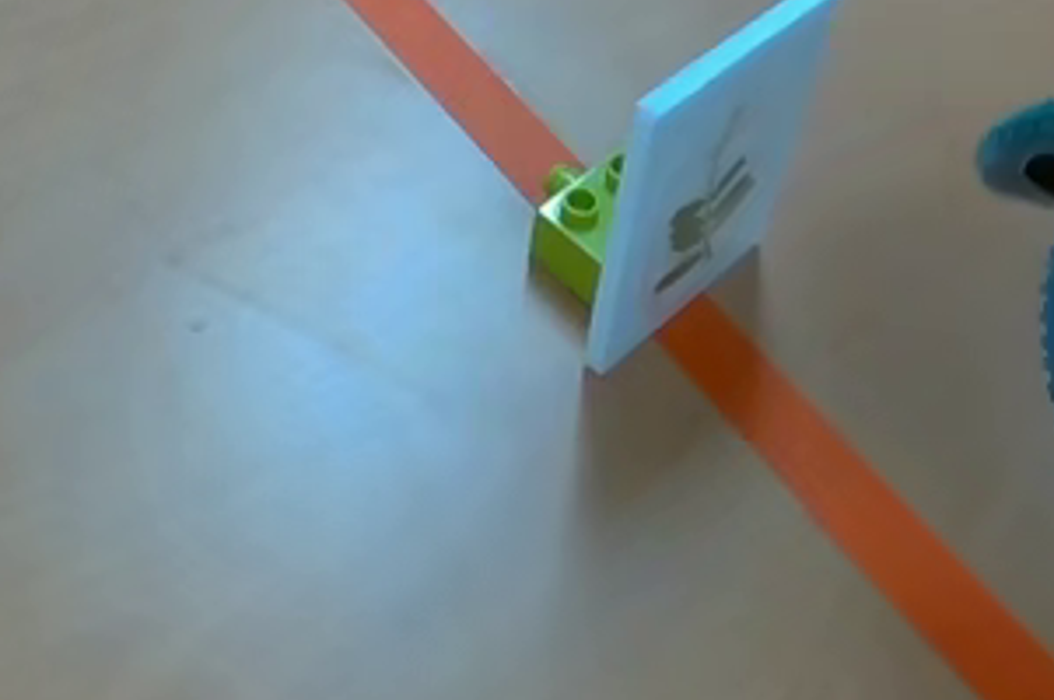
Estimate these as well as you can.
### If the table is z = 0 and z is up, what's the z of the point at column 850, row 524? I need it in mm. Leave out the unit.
0

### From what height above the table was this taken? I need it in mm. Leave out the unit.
293

